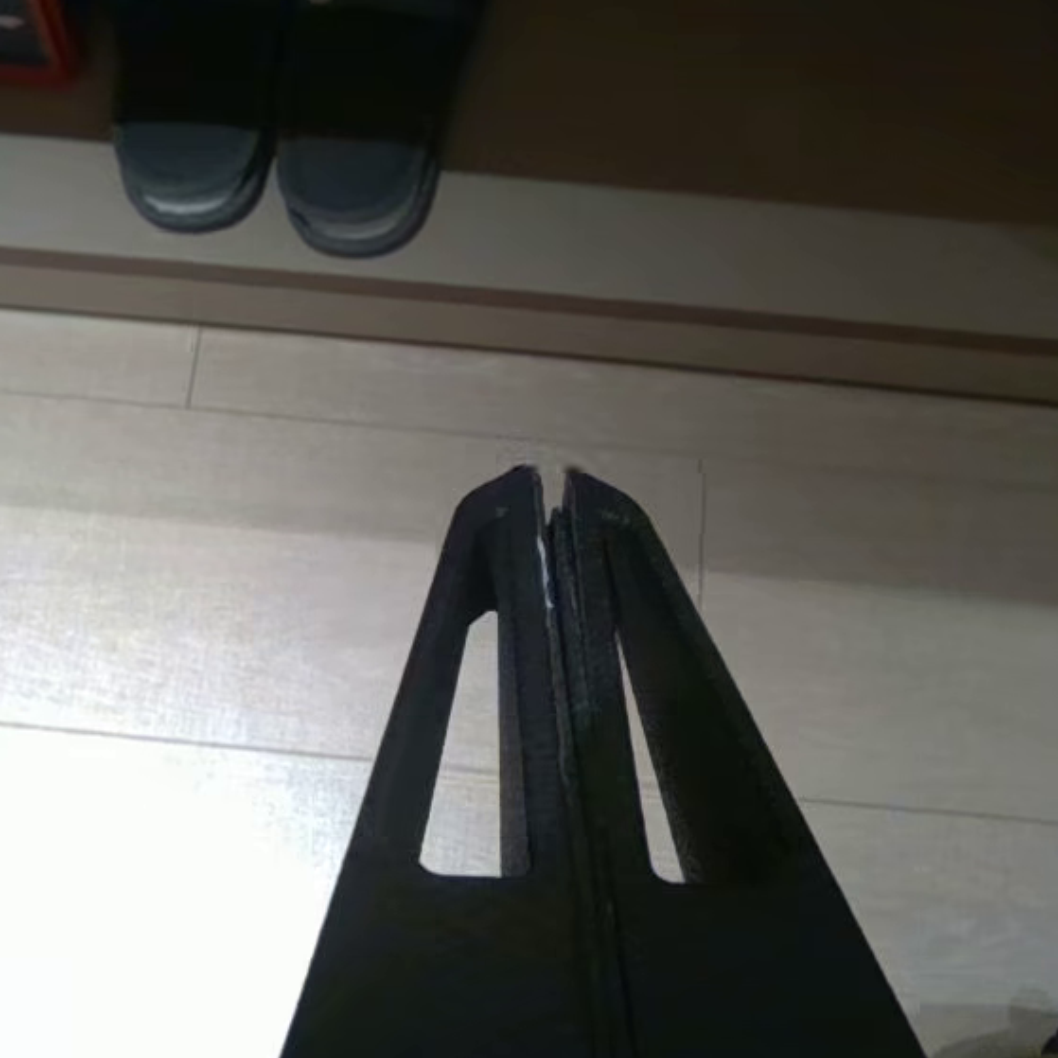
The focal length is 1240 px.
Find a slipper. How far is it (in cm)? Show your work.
Location: (388, 6)
Edges: (288, 42), (462, 71)
Span in pixels = √((462 - 288)² + (71 - 42)²) = 176 px
Actual span ≈ 9.8 cm
Distance = focal length × actual span / span in pixels = 1240 × 9.8 / 176 = 69.0 cm
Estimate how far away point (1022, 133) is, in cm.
70.8
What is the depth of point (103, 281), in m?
0.70
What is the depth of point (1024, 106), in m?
0.71
